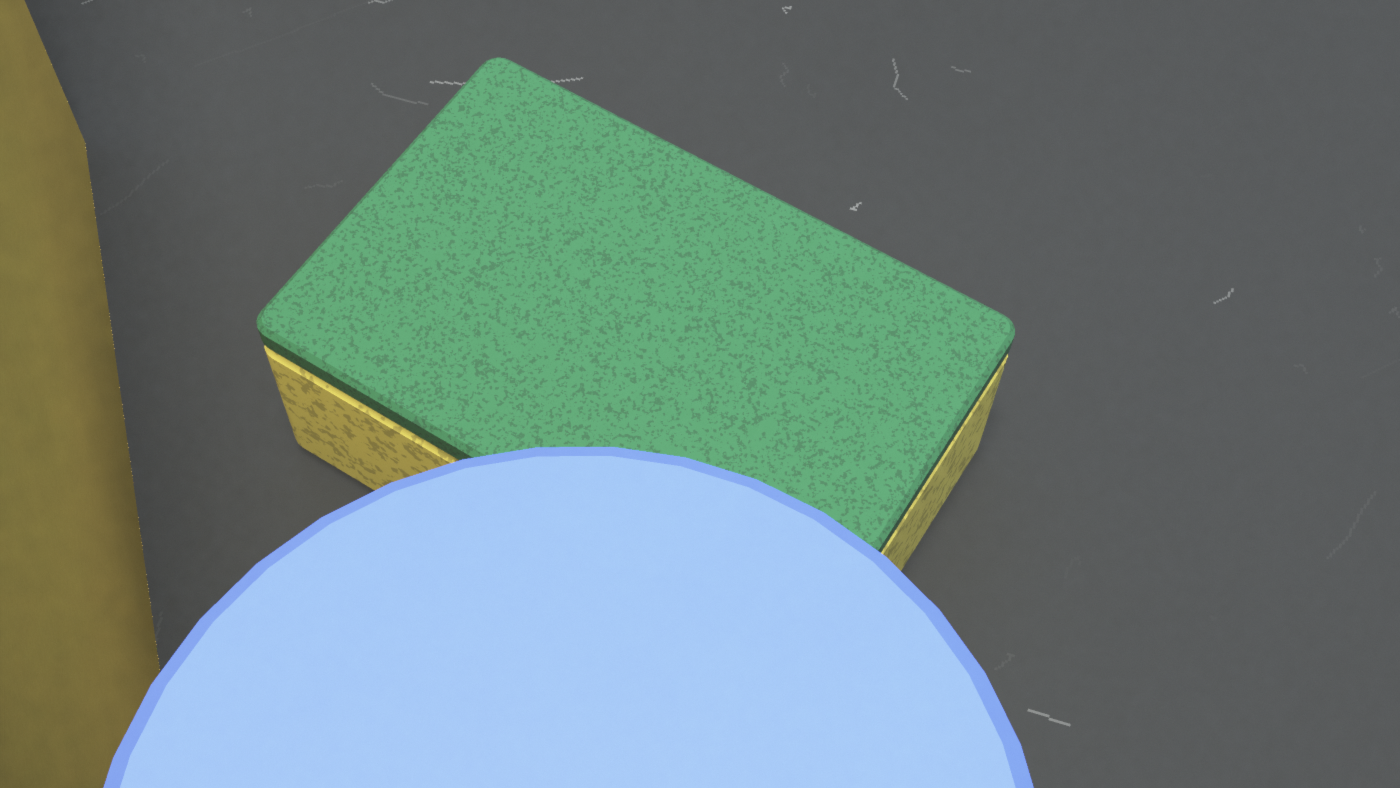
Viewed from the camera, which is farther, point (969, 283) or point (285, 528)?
point (969, 283)

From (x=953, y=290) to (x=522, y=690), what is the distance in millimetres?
166

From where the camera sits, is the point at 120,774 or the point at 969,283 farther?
the point at 969,283

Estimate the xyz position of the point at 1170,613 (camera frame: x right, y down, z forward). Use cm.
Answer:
(8.2, 3.8, 31.9)

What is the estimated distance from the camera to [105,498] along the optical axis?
295 millimetres

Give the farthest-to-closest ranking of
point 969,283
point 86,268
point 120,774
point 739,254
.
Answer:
point 969,283 → point 86,268 → point 739,254 → point 120,774

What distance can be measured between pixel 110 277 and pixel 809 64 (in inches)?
5.71

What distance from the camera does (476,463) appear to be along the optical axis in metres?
0.164

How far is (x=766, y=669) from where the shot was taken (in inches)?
6.09

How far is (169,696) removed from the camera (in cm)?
15.2

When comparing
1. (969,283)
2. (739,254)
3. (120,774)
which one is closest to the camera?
(120,774)

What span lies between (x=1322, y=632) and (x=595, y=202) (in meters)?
0.145

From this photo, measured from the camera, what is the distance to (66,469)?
26.8cm

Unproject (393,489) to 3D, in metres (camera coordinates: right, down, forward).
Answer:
(-0.027, 0.008, 0.163)

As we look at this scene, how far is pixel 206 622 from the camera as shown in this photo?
0.513 ft

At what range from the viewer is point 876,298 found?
0.302 metres

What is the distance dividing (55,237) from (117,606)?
0.064 metres

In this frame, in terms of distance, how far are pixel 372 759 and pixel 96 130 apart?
0.818ft

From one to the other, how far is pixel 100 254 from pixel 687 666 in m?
0.232

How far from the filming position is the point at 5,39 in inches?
11.81

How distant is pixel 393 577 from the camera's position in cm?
15.8

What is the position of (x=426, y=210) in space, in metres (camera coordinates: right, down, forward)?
(-0.046, -0.031, 0.308)
